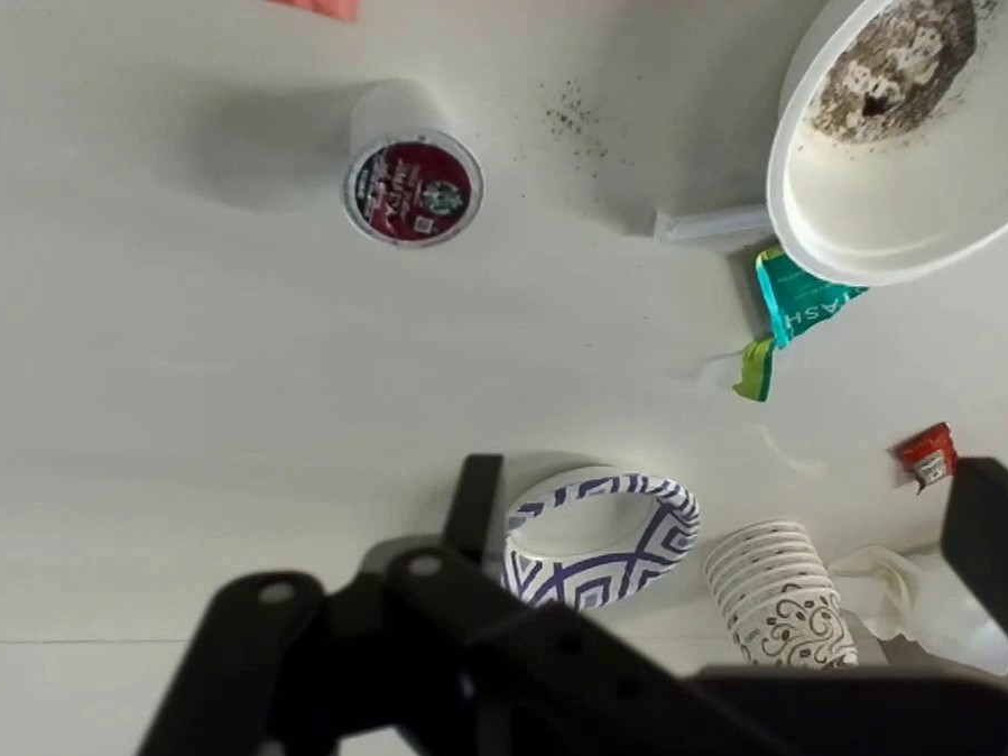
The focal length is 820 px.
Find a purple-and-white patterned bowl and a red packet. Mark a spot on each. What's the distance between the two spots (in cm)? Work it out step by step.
Purple-and-white patterned bowl: at (619, 573), depth ≈ 58.4 cm
Red packet: at (930, 454), depth ≈ 58.8 cm
Difference in the image plane ≈ 23.8 cm
Depth difference = 58.8 - 58.4 = 0.4 cm
Total distance = √(difference in the image plane² + depth difference²) = √(23.8² + 0.4²) = 23.8 cm
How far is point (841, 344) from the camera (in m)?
0.489
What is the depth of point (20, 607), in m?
0.483
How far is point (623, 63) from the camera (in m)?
0.321
